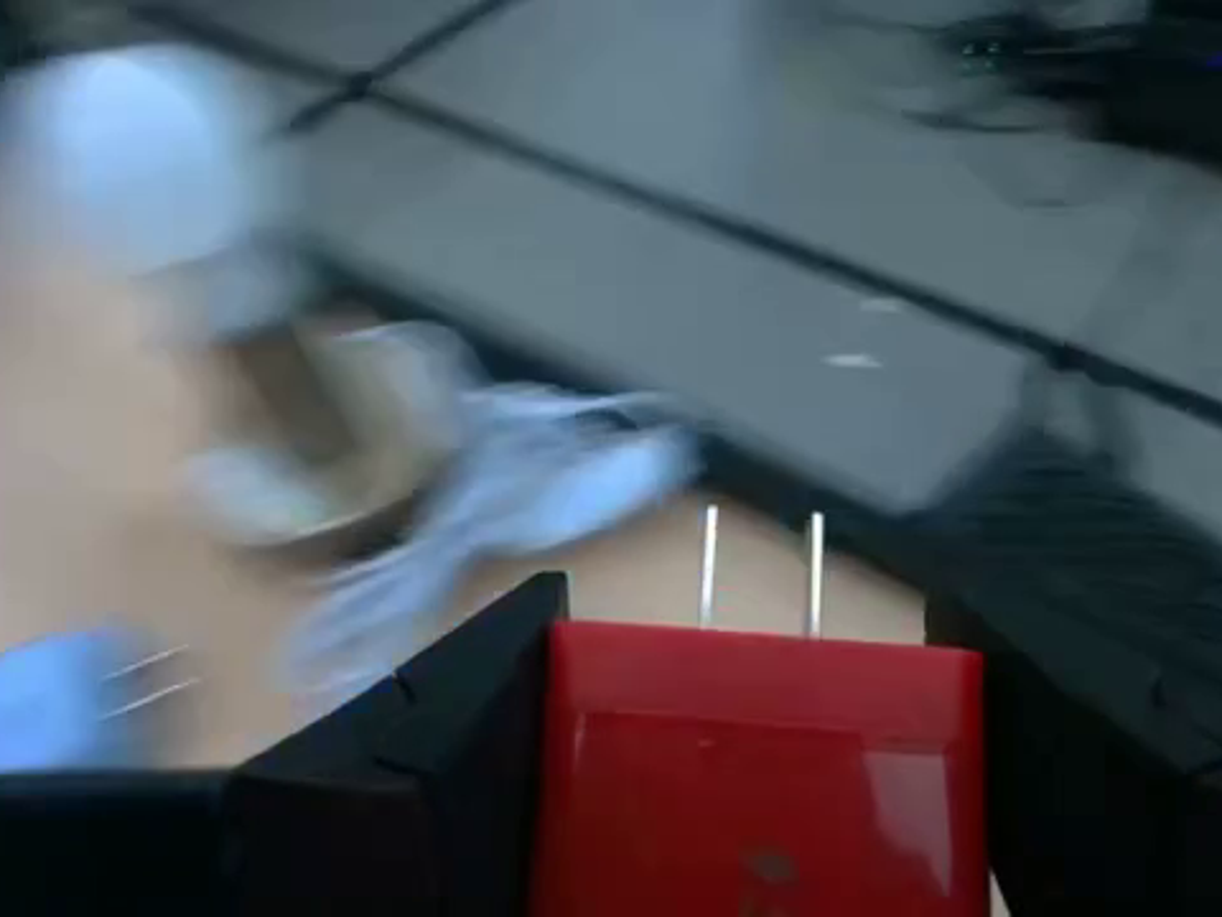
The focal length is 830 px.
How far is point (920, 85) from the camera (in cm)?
189.4
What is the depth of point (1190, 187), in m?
1.728
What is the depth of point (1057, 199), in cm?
168.2
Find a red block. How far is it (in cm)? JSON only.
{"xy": [767, 760], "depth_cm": 7.8}
